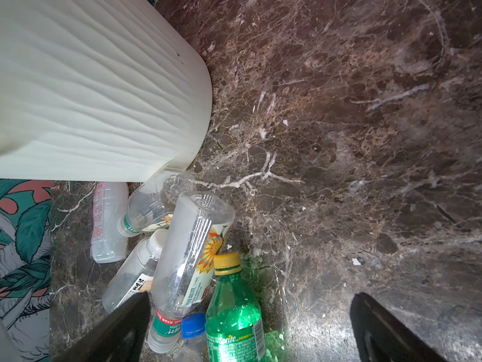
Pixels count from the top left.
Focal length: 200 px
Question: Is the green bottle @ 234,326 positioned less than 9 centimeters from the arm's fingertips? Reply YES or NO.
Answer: NO

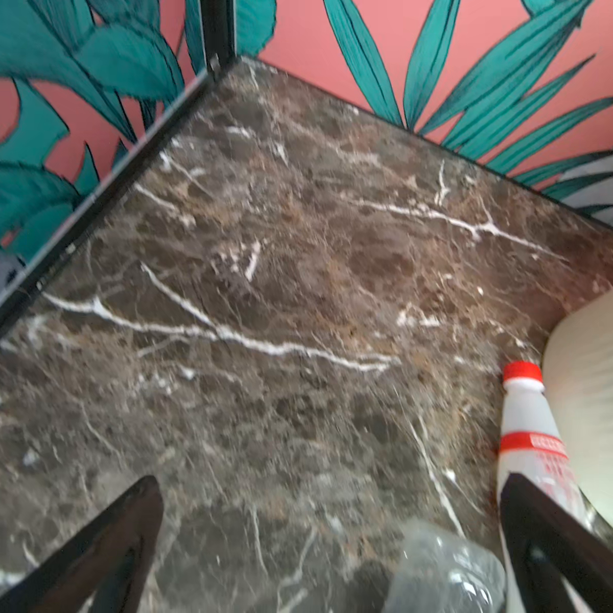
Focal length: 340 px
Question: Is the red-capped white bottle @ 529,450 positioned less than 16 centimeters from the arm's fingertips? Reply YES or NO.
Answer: NO

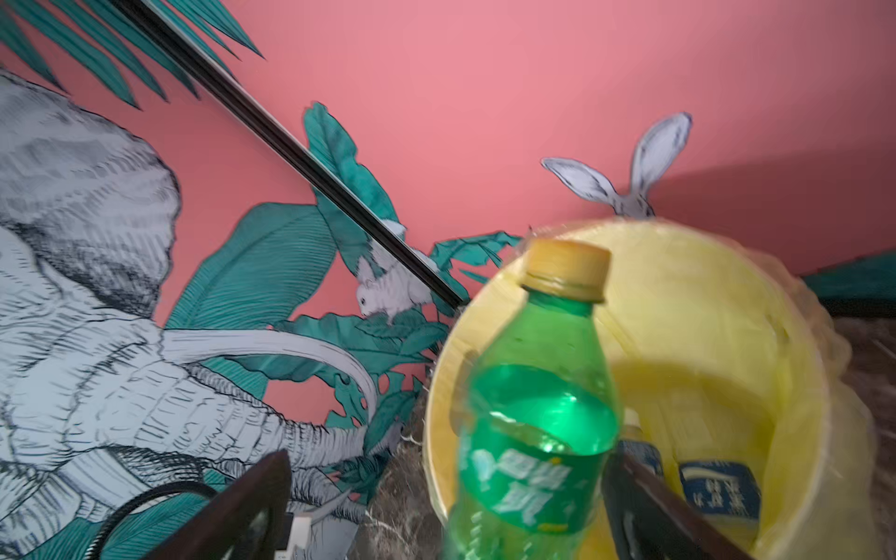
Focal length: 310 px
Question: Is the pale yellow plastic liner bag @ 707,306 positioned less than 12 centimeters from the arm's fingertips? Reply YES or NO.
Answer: NO

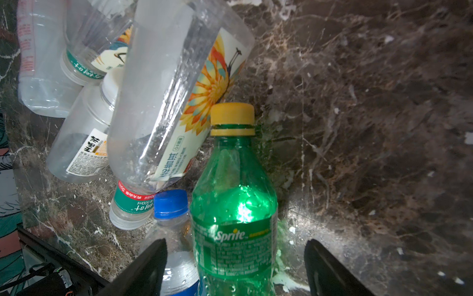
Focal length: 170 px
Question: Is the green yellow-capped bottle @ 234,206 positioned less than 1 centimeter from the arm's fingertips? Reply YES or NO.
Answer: NO

